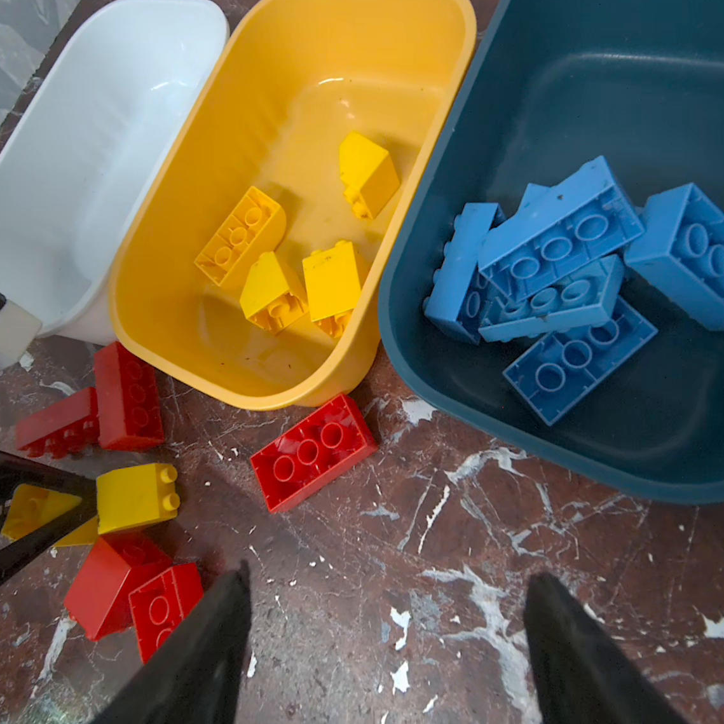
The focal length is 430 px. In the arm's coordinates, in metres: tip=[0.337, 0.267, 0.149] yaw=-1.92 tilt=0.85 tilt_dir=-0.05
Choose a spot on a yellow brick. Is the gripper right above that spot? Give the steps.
Yellow brick: pixel (136, 492)
Spot straight below the gripper: (461, 543)
Gap right in the picture ~ -0.188 m
Gap up in the picture ~ 0.024 m
Picture right, in the arm's axes = (cos(yaw), sin(yaw)) = (cos(-1.92), sin(-1.92)) = (-0.342, -0.940)
Picture up, in the arm's axes = (-sin(yaw), cos(yaw)) = (0.940, -0.342)
Move = gap right * picture right + gap up * picture up = -0.188 * (-0.342, -0.940) + 0.024 * (0.940, -0.342) = (0.087, 0.169) m
Target = tip + move = (0.337, 0.267) + (0.087, 0.169) = (0.424, 0.436) m
Length of the move = sqrt(0.087**2 + 0.169**2) = 0.190 m
Lined up (within 0.02 m)? 0.190 >= 0.02, so no
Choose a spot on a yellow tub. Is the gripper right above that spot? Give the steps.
Yellow tub: pixel (348, 53)
Spot straight below the gripper: (461, 543)
Gap right in the picture ~ -0.055 m
Gap up in the picture ~ 0.299 m
Picture right, in the arm's axes = (cos(yaw), sin(yaw)) = (cos(-1.92), sin(-1.92)) = (-0.342, -0.940)
Picture up, in the arm's axes = (-sin(yaw), cos(yaw)) = (0.940, -0.342)
Move = gap right * picture right + gap up * picture up = -0.055 * (-0.342, -0.940) + 0.299 * (0.940, -0.342) = (0.300, -0.051) m
Target = tip + move = (0.337, 0.267) + (0.300, -0.051) = (0.637, 0.216) m
Length of the move = sqrt(0.300**2 + (-0.051)**2) = 0.304 m
Lined up (within 0.02 m)? 0.304 >= 0.02, so no
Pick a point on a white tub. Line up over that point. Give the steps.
White tub: pixel (68, 180)
Spot straight below the gripper: (461, 543)
Gap right in the picture ~ -0.305 m
Gap up in the picture ~ 0.259 m
Picture right, in the arm's axes = (cos(yaw), sin(yaw)) = (cos(-1.92), sin(-1.92)) = (-0.342, -0.940)
Picture up, in the arm's axes = (-sin(yaw), cos(yaw)) = (0.940, -0.342)
Move = gap right * picture right + gap up * picture up = -0.305 * (-0.342, -0.940) + 0.259 * (0.940, -0.342) = (0.348, 0.198) m
Target = tip + move = (0.337, 0.267) + (0.348, 0.198) = (0.685, 0.465) m
Length of the move = sqrt(0.348**2 + 0.198**2) = 0.400 m
Lined up already (within 0.02 m)? 0.400 >= 0.02, so no
